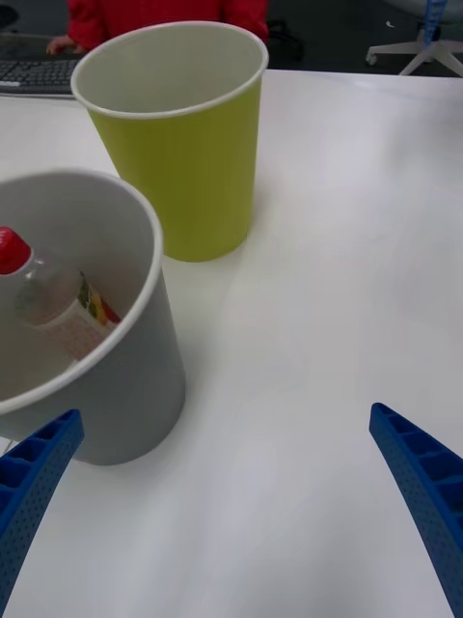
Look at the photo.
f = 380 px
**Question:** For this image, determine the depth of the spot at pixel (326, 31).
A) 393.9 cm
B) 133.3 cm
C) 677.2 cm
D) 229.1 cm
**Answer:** D) 229.1 cm

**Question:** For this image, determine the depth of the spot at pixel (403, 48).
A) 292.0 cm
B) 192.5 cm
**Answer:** B) 192.5 cm

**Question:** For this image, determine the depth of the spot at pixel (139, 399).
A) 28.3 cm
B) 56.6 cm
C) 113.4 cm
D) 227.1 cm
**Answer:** A) 28.3 cm

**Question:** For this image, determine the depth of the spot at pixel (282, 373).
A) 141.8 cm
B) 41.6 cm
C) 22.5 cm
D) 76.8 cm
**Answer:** B) 41.6 cm

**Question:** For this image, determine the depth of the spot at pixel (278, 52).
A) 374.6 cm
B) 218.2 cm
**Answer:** B) 218.2 cm

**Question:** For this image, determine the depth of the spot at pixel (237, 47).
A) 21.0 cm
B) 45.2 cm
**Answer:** B) 45.2 cm

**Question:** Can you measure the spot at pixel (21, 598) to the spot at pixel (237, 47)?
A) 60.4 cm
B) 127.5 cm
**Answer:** A) 60.4 cm

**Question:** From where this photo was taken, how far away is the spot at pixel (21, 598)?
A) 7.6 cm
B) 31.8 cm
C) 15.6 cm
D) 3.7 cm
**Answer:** B) 31.8 cm

